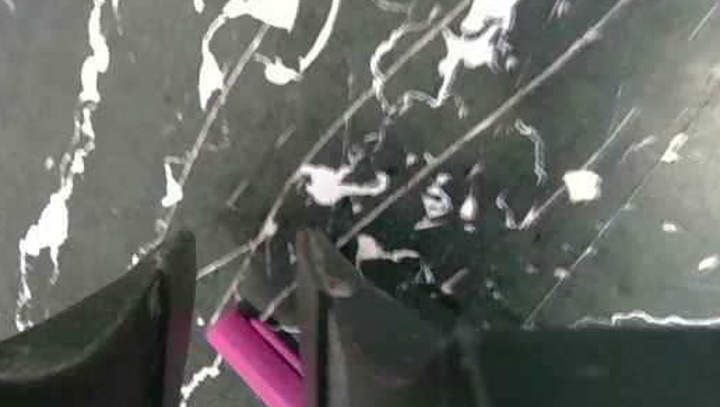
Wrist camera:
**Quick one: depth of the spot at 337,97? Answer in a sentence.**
It's roughly 142 mm from the lens.

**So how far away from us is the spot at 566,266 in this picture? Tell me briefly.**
Depth: 135 mm.

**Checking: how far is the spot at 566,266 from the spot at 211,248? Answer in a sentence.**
The distance is about 89 mm.

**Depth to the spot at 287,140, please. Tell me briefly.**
Approximately 149 mm.

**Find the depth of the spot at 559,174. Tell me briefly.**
Estimated at 131 mm.

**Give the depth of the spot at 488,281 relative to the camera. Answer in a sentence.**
It's roughly 141 mm from the lens.

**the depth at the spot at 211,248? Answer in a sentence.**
It's 164 mm away.

